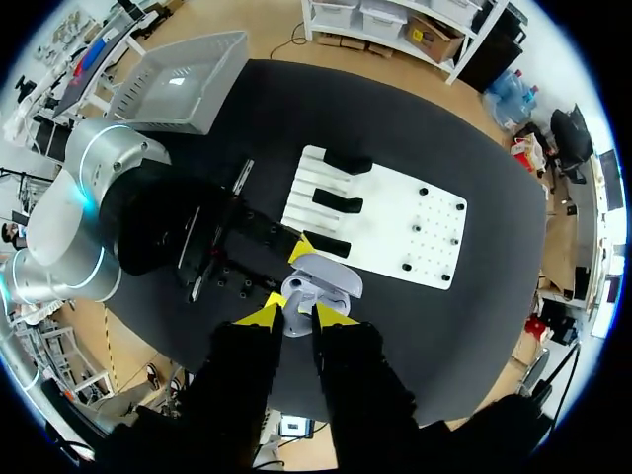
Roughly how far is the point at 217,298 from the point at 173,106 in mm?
427

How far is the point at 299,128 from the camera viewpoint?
0.317 meters

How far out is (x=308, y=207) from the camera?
301mm

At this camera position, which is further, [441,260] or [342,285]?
[441,260]

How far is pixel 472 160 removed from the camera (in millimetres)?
289

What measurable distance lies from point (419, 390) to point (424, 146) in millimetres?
470

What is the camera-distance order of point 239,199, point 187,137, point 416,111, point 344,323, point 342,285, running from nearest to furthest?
point 344,323 < point 342,285 < point 239,199 < point 416,111 < point 187,137

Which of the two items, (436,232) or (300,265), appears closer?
(300,265)

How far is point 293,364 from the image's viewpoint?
30.1 cm

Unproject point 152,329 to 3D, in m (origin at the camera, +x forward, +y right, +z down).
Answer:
(0.326, -0.327, 0.215)

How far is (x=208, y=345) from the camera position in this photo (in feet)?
1.026

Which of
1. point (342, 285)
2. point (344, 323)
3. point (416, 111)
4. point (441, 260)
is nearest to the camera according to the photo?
point (344, 323)

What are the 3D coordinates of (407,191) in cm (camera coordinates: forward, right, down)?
(29.2, 16.0, -6.1)

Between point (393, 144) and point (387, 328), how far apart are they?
0.301 meters

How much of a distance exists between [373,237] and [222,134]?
308mm

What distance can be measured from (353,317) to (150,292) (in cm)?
38.8

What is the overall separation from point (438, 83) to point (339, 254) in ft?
5.628

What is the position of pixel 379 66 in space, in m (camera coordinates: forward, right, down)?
(1.084, 0.546, -1.176)

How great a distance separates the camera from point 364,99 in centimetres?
31.1

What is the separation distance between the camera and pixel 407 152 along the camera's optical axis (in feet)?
0.989

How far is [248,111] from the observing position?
326mm

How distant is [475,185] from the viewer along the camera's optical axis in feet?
0.944
